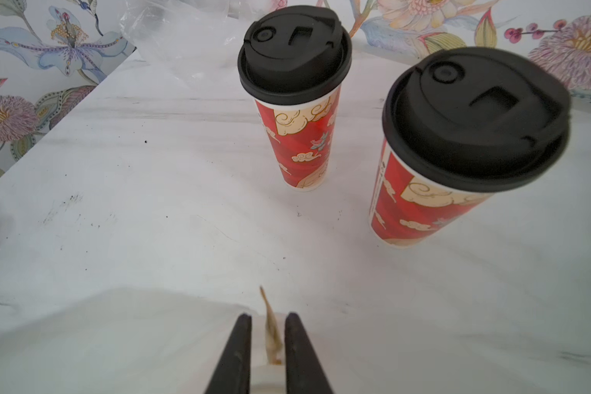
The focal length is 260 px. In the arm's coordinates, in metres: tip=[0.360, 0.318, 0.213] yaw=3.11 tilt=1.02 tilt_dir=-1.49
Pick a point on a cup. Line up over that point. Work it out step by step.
Cup: at (476, 110)
Where the gripper would land: (302, 345)
Error right in the picture ≈ 0.109 m
Error up in the picture ≈ 0.095 m
Picture right, in the arm's axes = (cos(yaw), sin(yaw)) = (cos(3.11), sin(3.11)) = (-1.000, 0.032)
Picture up, in the arm's axes = (-sin(yaw), cos(yaw)) = (-0.032, -1.000)
Move = error right × picture right + error up × picture up = 0.109 × (-1.000, 0.032) + 0.095 × (-0.032, -1.000) = (-0.112, -0.092) m
Goal = tip + move = (0.360, 0.318) + (-0.112, -0.092) = (0.248, 0.226) m
Length of the move = √((-0.112)² + (-0.092)²) = 0.145 m
Already lined up (within 0.02 m)? 0.145 ≥ 0.02, so no
